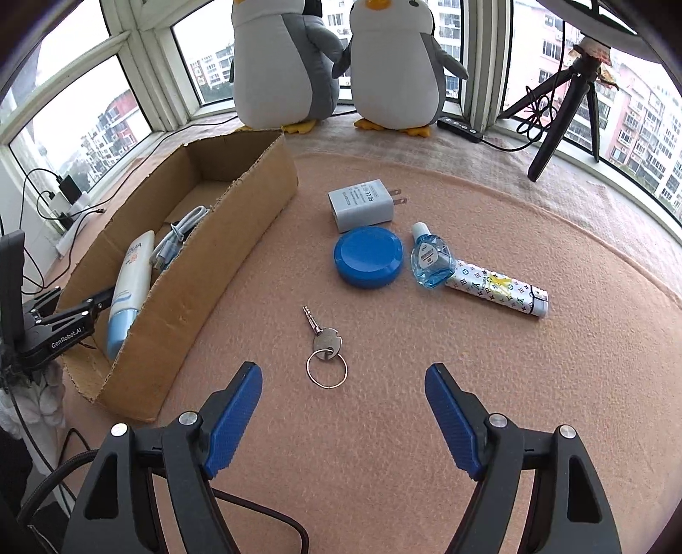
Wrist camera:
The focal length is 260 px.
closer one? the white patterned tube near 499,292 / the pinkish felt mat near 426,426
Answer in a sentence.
Pretty sure it's the pinkish felt mat.

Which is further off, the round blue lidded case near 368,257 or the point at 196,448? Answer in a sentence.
The round blue lidded case near 368,257 is further away.

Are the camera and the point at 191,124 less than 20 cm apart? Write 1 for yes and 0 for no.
0

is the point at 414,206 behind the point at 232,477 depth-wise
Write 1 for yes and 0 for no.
1

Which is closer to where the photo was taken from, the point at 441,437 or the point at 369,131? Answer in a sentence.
The point at 441,437 is the nearer one.

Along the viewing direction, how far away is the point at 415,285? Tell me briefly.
About 17.8 cm.

